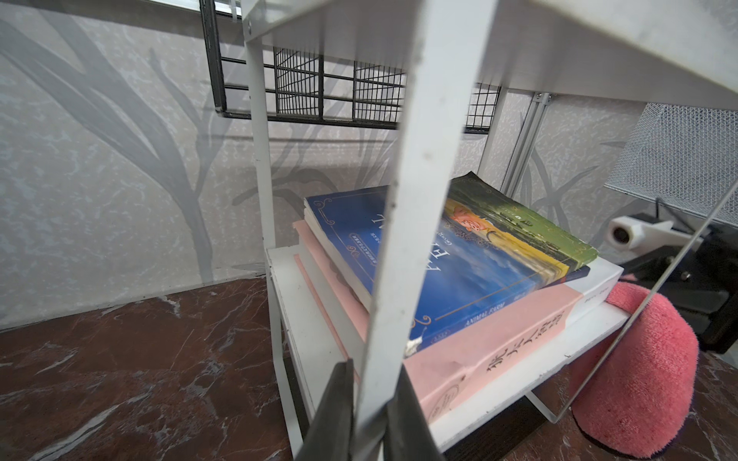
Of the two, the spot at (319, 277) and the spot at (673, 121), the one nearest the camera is the spot at (319, 277).
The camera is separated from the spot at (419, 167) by 4.3 cm.
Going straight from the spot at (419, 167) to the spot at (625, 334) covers 31.9 cm.
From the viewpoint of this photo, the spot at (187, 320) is 38.7 cm away.
